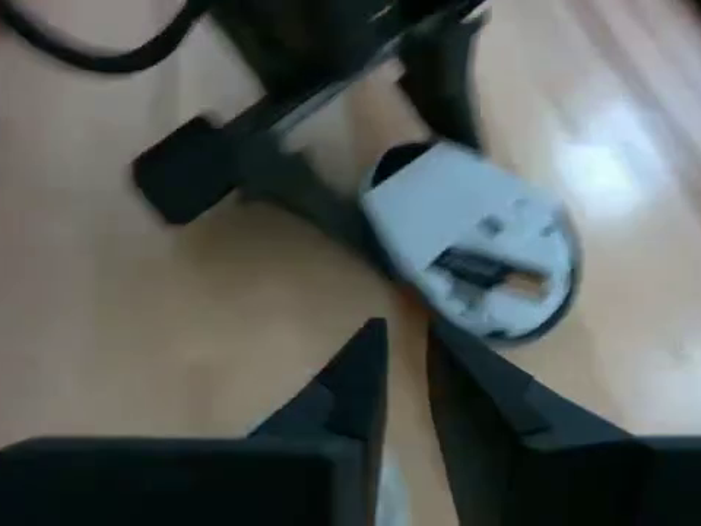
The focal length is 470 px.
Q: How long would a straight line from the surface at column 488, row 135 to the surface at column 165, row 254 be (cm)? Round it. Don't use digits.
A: Nineteen centimetres.
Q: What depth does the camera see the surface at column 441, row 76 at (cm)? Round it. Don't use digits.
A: Twenty-two centimetres.
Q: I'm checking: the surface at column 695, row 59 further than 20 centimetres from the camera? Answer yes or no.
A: Yes.
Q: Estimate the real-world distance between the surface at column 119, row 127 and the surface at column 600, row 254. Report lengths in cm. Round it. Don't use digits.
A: Twenty-seven centimetres.
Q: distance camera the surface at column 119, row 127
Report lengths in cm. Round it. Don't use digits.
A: Twenty-six centimetres.
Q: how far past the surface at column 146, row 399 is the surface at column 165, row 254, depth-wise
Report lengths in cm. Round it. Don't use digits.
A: Three centimetres.
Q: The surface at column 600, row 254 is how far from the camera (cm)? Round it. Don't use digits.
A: Twenty-five centimetres.
